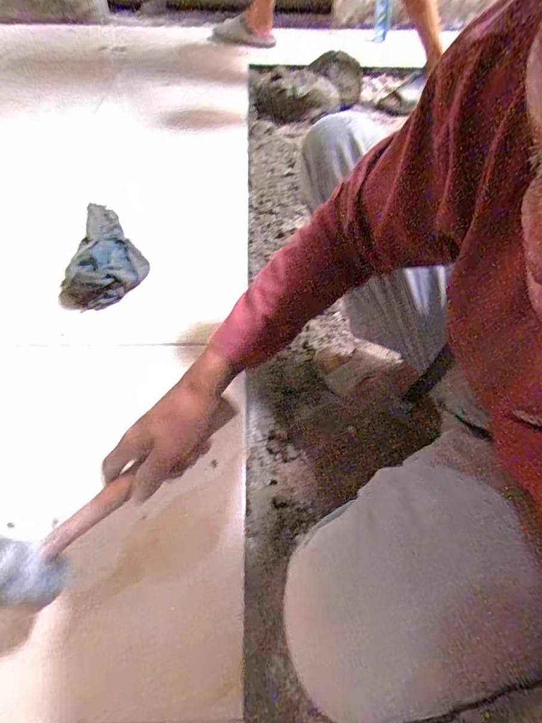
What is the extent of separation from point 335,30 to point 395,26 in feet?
1.244

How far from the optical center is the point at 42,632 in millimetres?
442

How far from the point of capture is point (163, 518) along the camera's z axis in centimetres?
52.3

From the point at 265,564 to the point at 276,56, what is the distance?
91.87 inches

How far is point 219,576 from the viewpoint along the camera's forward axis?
0.494 m

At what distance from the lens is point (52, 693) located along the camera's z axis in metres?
0.413

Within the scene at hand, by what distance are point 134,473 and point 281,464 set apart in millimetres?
273

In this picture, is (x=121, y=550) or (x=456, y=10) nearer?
(x=121, y=550)

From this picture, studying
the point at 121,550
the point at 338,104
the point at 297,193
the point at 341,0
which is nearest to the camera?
the point at 121,550

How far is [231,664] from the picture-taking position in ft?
1.429

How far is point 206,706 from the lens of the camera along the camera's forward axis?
413 mm

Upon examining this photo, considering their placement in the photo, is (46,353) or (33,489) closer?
(33,489)

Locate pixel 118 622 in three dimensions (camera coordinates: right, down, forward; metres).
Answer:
(-0.175, 0.300, 0.453)

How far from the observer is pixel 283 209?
41.00 inches

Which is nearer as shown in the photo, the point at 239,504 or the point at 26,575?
the point at 26,575

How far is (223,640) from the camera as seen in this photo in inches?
17.72

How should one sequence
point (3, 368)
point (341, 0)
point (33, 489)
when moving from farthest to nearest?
1. point (341, 0)
2. point (3, 368)
3. point (33, 489)

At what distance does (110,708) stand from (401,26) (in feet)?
8.967

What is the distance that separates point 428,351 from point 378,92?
1.748 meters

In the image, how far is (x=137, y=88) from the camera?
103.4 centimetres

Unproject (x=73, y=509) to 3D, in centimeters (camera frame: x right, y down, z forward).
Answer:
(-27.0, 20.2, 54.0)

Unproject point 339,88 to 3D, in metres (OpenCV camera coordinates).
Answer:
(0.254, -1.014, 1.465)

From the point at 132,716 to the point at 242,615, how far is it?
0.459ft
